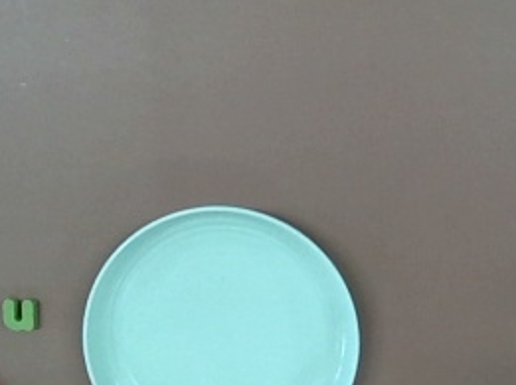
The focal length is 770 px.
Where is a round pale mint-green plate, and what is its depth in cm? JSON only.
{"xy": [224, 342], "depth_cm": 56.7}
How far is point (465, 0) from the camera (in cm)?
52.7
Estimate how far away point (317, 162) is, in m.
0.549
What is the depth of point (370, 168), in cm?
54.8
